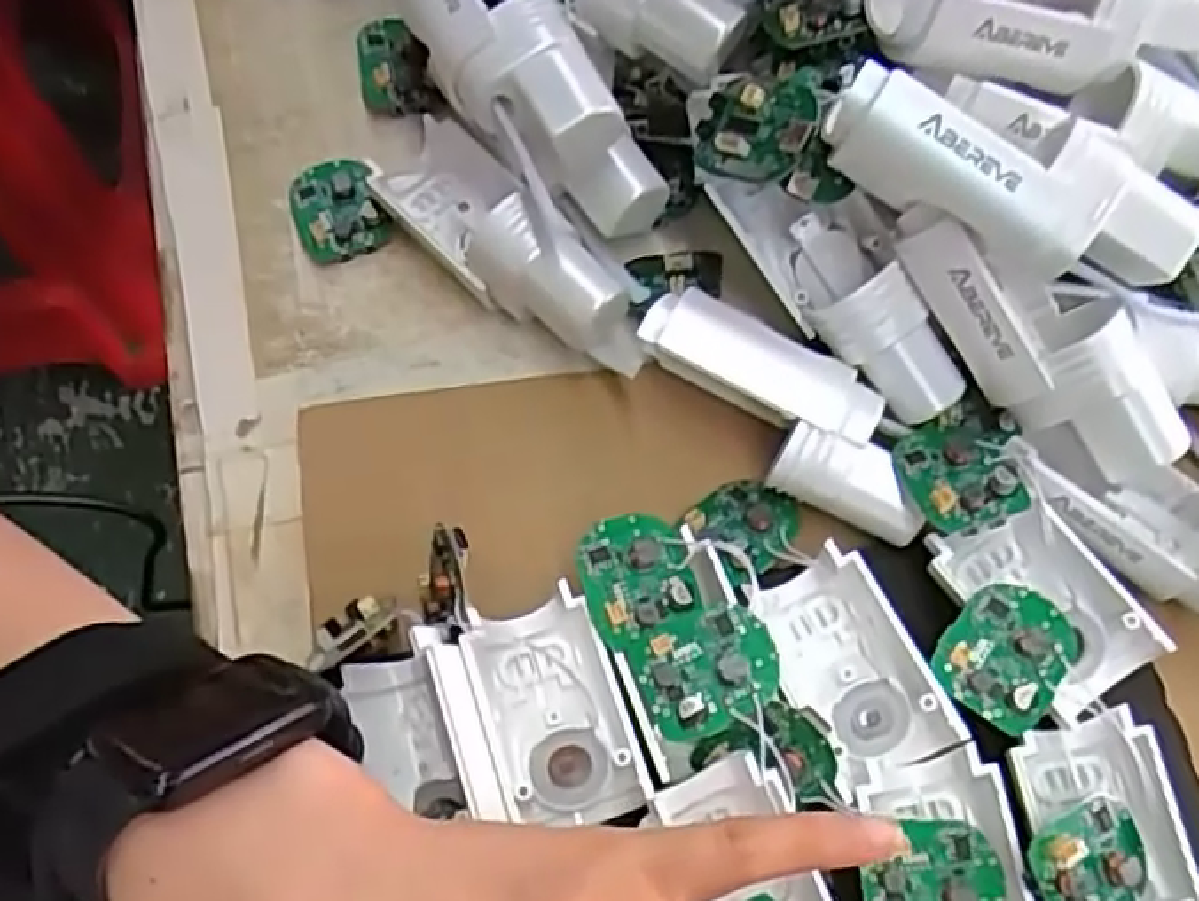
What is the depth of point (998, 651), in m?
0.27
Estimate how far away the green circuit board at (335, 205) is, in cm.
34.4
